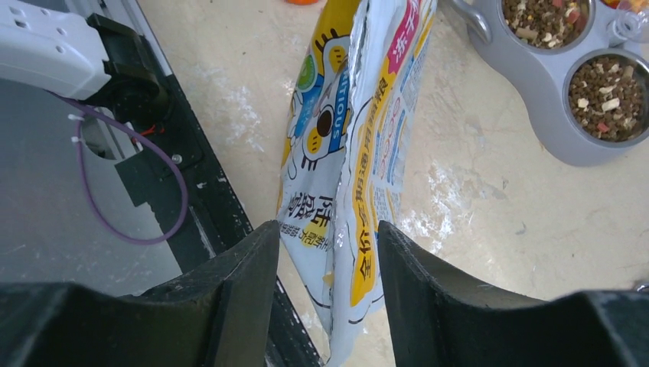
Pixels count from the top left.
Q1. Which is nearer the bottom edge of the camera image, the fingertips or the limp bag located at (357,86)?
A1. the fingertips

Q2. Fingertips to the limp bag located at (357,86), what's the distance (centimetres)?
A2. 8.7 centimetres

